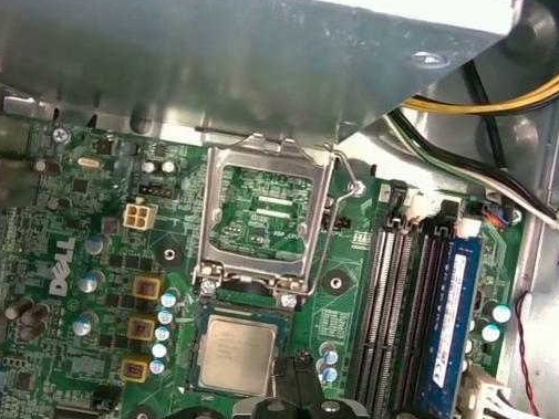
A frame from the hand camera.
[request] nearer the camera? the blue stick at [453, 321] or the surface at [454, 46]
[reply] surface at [454, 46]
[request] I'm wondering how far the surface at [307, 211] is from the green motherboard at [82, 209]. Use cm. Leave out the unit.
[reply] 10.0
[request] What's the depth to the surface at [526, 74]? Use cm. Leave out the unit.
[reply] 21.0
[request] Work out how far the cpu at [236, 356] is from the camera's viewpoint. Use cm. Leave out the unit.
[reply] 19.2
